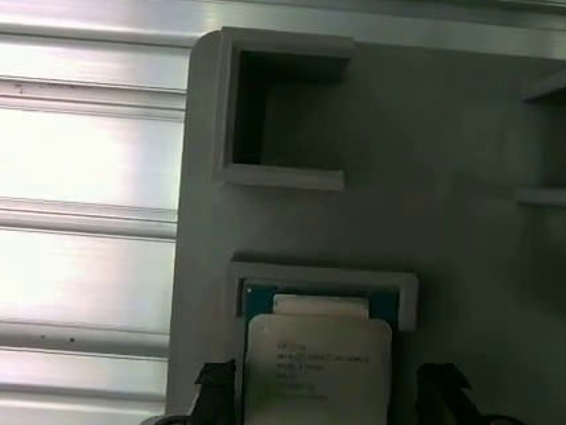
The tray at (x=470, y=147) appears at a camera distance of 165mm.
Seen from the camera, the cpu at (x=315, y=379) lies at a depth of 156mm.
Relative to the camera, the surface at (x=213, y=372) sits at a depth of 144mm.
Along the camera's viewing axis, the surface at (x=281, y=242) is 168mm out.
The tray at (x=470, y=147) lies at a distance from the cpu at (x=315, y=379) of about 87mm.
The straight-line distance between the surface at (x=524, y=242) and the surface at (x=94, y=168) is 143mm.
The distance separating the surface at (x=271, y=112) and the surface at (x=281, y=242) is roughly 41mm.
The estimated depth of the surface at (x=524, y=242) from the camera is 168mm.
